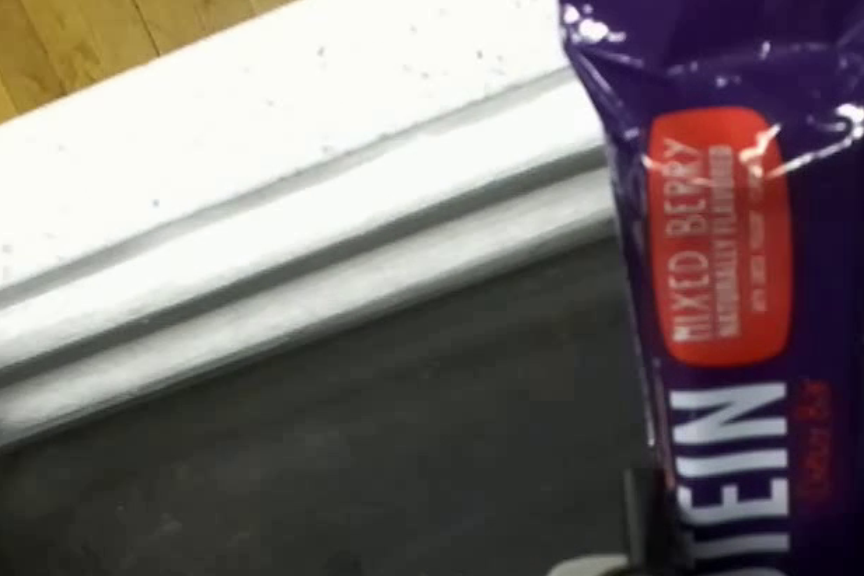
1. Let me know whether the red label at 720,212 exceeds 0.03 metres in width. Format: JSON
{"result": false}
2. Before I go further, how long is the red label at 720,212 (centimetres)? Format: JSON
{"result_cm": 3.4}
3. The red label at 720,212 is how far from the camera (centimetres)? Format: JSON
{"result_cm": 13.3}
